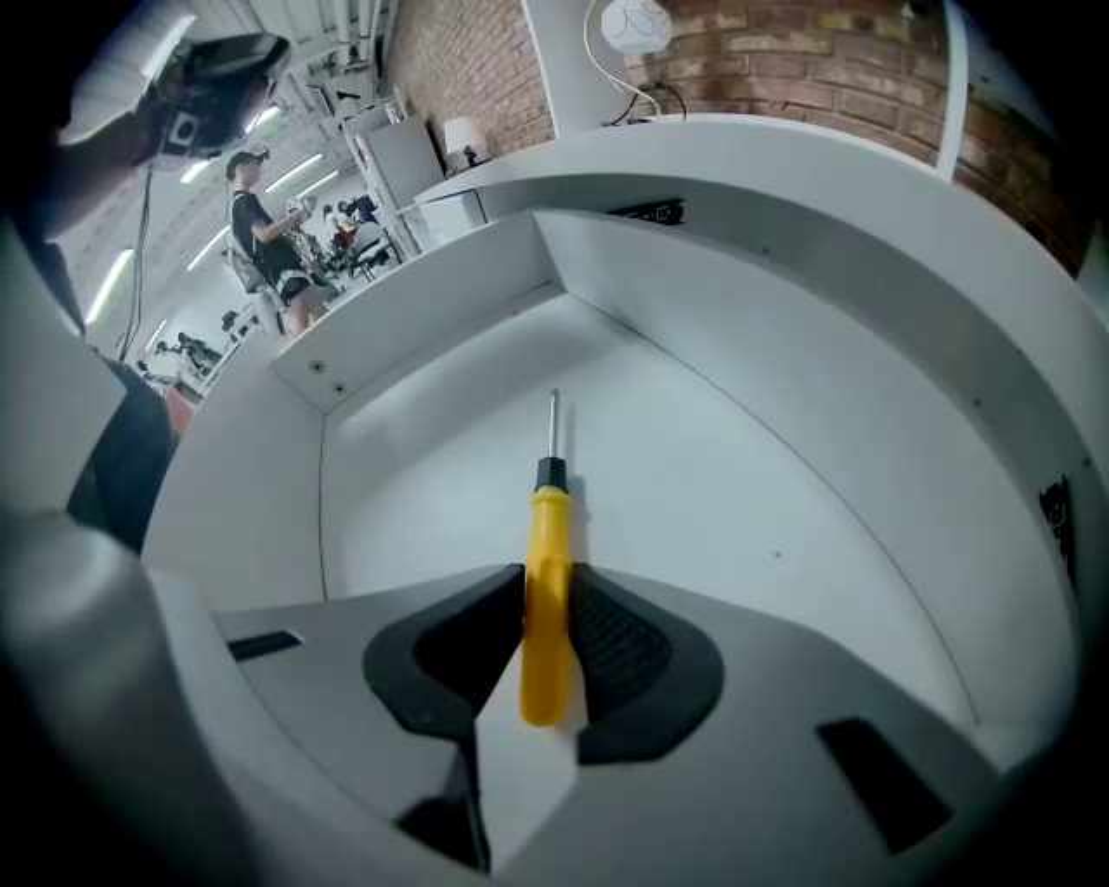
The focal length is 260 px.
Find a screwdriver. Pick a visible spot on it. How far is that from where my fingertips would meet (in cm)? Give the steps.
Where the fingertips would meet: at (541, 565), depth ~ 10.7 cm
Screwdriver: at (548, 537), depth ~ 10.8 cm
Forward = object depth - fingertip depth = 10.8 - 10.7 = 0.1 cm
Right of the fingertips ~ 0.3 cm
Down from the fingertips ~ -1.2 cm
Straight-line distance = sqrt(forward**2 + right**2 + down**2) = sqrt(0.1**2 + 0.3**2 + (-1.2)**2) = 1.2 cm
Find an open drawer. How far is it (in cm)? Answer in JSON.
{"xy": [744, 505], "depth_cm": 11.1}
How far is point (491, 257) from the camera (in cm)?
21.5
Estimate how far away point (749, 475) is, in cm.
11.7
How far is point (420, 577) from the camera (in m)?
0.124
